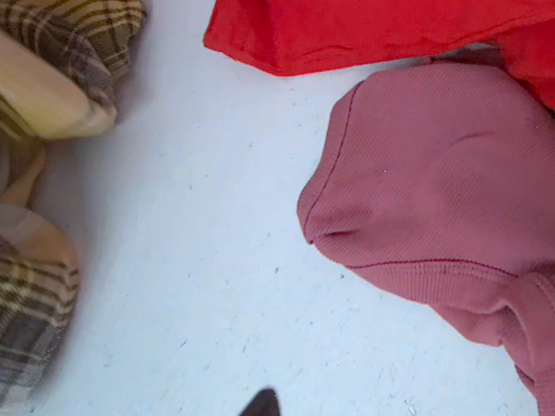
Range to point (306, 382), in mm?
Approx. 270 mm.
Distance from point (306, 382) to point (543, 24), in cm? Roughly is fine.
Approx. 19 cm.
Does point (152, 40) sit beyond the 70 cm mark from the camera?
No.
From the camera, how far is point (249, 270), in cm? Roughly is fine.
Approx. 29 cm.
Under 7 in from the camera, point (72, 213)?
No.
